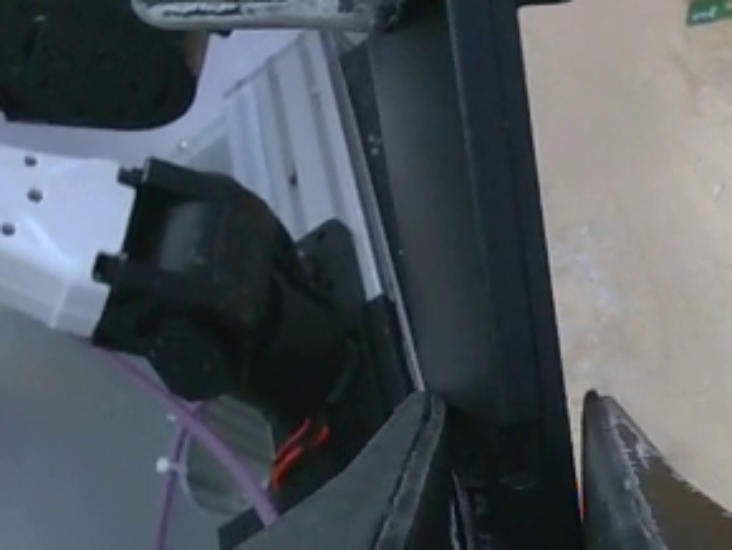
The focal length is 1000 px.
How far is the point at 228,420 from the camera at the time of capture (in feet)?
1.827

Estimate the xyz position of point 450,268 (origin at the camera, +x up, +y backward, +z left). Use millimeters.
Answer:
(1, -130, -11)

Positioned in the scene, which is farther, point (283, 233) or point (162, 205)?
point (283, 233)

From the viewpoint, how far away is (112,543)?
1.945ft

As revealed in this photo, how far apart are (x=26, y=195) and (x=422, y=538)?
1.162 ft

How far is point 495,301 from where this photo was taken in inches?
4.74

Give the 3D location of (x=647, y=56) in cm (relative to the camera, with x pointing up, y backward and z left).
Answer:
(11.6, -51.1, -14.8)

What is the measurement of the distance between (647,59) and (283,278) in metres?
0.220

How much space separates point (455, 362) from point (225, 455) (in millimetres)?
420

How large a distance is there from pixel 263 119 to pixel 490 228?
615mm

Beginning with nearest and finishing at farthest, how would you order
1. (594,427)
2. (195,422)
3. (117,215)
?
(594,427), (117,215), (195,422)

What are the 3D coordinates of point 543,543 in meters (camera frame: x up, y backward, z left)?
(-0.035, -0.127, -0.023)

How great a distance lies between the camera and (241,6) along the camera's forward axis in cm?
14.6

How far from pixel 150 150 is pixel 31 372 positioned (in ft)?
0.595

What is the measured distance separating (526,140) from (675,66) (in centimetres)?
41.3

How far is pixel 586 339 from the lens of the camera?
452mm

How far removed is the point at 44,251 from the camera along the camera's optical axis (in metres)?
0.417

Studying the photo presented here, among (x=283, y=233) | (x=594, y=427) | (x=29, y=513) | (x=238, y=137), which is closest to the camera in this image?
(x=594, y=427)

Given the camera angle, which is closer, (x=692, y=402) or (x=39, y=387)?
(x=692, y=402)

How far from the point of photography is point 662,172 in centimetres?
46.8

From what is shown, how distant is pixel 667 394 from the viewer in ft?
1.344

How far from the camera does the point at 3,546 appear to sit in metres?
0.662

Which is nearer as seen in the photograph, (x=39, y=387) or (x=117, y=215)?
(x=117, y=215)
